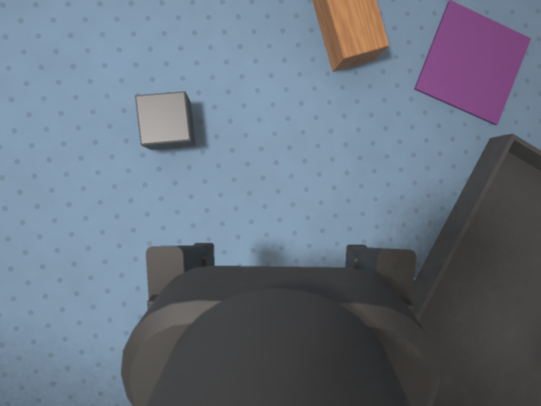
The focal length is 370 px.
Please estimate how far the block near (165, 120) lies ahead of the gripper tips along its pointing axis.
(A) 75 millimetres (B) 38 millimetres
(A) 75 millimetres
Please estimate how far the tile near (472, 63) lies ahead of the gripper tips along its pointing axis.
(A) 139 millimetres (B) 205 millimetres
(A) 139 millimetres
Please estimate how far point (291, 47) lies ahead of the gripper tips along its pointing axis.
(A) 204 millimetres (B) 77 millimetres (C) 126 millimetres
(C) 126 millimetres
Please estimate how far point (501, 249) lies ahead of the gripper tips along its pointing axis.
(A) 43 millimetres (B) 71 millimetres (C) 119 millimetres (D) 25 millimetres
(C) 119 millimetres
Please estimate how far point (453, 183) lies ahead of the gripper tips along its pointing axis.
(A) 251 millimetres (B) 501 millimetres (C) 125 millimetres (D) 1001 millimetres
(C) 125 millimetres
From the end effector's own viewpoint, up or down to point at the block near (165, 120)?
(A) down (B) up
(B) up
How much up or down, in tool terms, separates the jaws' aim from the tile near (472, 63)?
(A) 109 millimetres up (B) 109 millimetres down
(A) 109 millimetres up
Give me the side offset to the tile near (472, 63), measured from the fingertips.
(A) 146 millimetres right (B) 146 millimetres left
(A) 146 millimetres right
